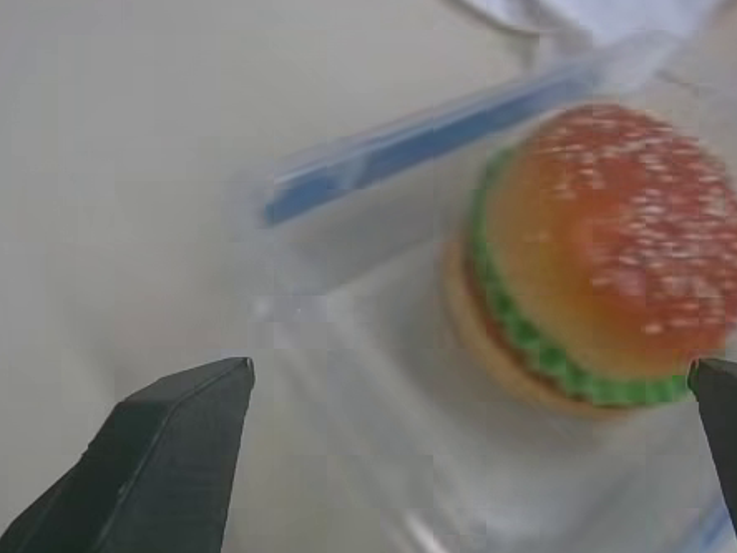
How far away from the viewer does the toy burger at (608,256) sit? It's about 170 mm away.
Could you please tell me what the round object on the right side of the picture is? It is a toy burger with a sesame-seed bun and a green lettuce layer.
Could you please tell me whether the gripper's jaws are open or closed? They are open.
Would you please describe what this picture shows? A blurry view between two dark gripper jaws shows a toy burger in a clear container with blue strips, resting on a pale surface with some white material at the top.
